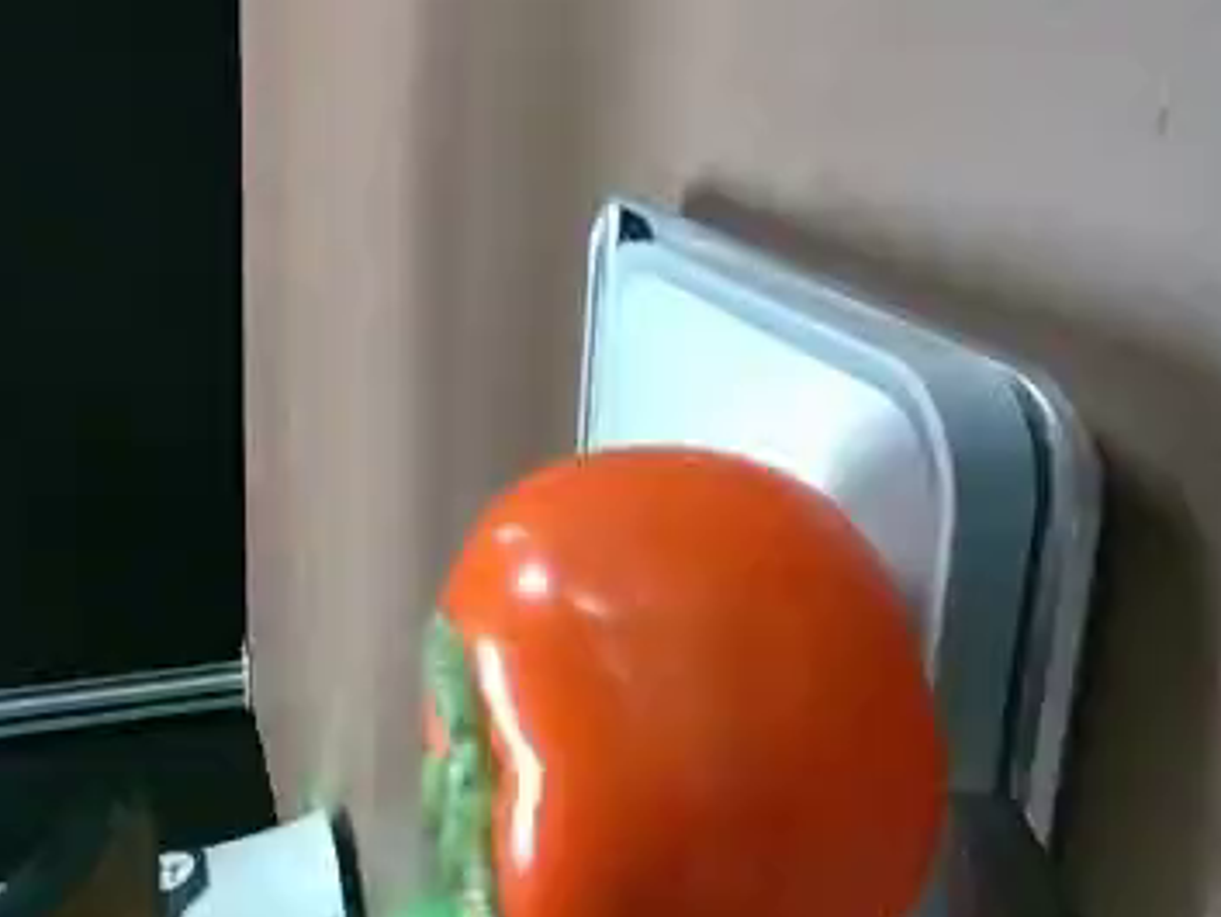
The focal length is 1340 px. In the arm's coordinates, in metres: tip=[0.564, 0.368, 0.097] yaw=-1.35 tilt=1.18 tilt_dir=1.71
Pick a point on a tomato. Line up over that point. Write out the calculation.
Tomato: at (686, 735)
Where the gripper would land: (689, 782)
Gap right in the image ≈ -0.001 m
Gap up in the image ≈ 0.006 m
Image right, in the arm's axes = (cos(yaw), sin(yaw)) = (cos(-1.35), sin(-1.35)) = (0.219, -0.976)
Image up, in the arm's axes = (-sin(yaw), cos(yaw)) = (0.976, 0.219)
Move = gap right × image right + gap up × image up = -0.001 × (0.219, -0.976) + 0.006 × (0.976, 0.219) = (0.006, 0.002) m
Goal = tip + move = (0.564, 0.368) + (0.006, 0.002) = (0.570, 0.370) m
Distance to move = √(0.006² + 0.002²) = 0.006 m
Already lined up (within 0.02 m)? 0.006 < 0.02, so yes
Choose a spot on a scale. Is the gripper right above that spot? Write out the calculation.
Scale: at (852, 416)
Where the gripper would land: (689, 782)
Gap right in the image ≈ -0.042 m (as if seen from straight overhead; perspective puts the point's pixel right of the landing spot)
Gap up in the image ≈ 0.038 m
Image right, in the arm's axes = (cos(yaw), sin(yaw)) = (cos(-1.35), sin(-1.35)) = (0.219, -0.976)
Image up, in the arm's axes = (-sin(yaw), cos(yaw)) = (0.976, 0.219)
Move = gap right × image right + gap up × image up = -0.042 × (0.219, -0.976) + 0.038 × (0.976, 0.219) = (0.028, 0.049) m
Goal = tip + move = (0.564, 0.368) + (0.028, 0.049) = (0.592, 0.417) m
Distance to move = √(0.028² + 0.049²) = 0.056 m
Lined up (within 0.02 m)? 0.056 ≥ 0.02, so no
